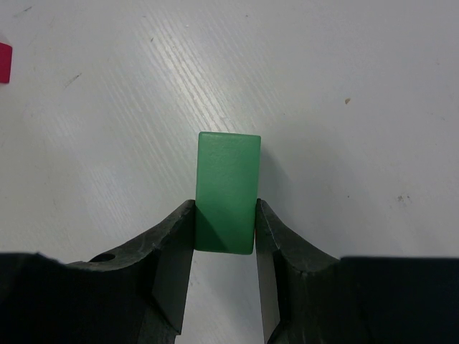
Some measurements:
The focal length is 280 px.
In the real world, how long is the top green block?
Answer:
around 5.9 cm
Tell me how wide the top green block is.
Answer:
around 3.0 cm
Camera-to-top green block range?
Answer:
around 13.7 cm
